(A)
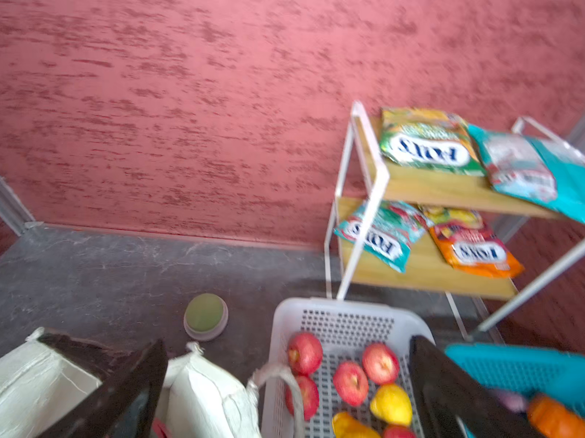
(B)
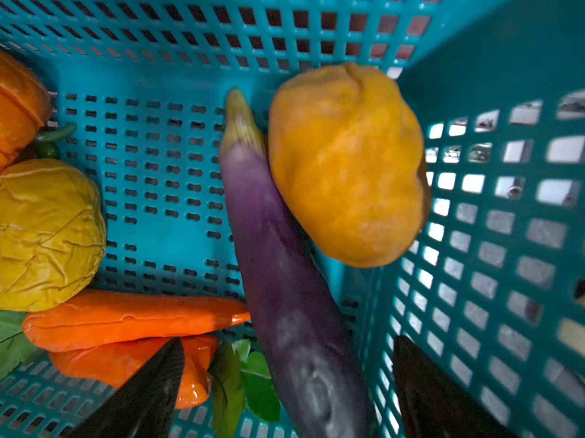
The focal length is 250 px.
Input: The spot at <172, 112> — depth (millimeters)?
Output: approximately 154 millimeters
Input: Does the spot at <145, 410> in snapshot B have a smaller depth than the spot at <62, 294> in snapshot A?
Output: yes
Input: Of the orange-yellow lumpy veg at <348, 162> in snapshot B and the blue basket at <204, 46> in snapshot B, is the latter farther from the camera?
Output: yes
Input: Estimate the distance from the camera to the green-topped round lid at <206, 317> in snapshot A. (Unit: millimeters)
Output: approximately 477 millimeters
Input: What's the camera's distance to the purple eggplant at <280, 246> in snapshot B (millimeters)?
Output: approximately 120 millimeters
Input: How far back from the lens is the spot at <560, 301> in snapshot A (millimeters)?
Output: approximately 480 millimeters
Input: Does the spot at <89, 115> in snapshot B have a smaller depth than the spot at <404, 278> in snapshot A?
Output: yes
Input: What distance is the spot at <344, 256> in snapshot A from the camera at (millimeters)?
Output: approximately 440 millimeters
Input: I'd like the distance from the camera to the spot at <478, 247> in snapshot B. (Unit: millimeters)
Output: approximately 99 millimeters
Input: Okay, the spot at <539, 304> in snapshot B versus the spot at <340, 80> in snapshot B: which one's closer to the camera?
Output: the spot at <539, 304> in snapshot B
